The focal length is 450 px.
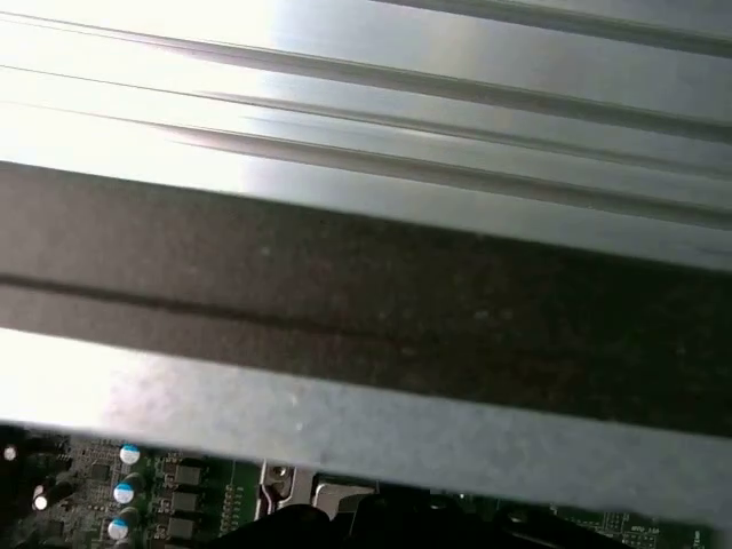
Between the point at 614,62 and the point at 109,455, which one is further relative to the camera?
the point at 614,62

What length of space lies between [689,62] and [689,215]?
0.071m

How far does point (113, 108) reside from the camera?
21.1 centimetres

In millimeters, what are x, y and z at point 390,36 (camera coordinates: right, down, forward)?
(11, -113, 208)

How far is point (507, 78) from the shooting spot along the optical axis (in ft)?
0.685

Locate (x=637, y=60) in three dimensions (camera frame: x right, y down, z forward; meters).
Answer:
(0.126, -0.103, 0.208)

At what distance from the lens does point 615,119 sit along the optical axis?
21.0 cm

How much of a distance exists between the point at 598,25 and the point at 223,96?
0.582 feet

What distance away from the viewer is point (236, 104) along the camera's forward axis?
0.212 metres

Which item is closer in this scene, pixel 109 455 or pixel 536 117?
pixel 109 455

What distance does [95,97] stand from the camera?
0.211 metres

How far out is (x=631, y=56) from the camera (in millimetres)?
208

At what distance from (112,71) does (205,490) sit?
19.2 cm

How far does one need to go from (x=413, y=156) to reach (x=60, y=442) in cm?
19.3

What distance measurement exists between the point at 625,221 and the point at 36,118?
0.283 m

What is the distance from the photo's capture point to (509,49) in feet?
0.683

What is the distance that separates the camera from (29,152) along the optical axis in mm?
212

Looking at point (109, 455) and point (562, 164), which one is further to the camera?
point (562, 164)

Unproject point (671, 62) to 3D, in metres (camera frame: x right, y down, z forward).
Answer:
(0.142, -0.101, 0.208)

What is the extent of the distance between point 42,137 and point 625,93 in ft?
0.902

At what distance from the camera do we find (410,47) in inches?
8.20
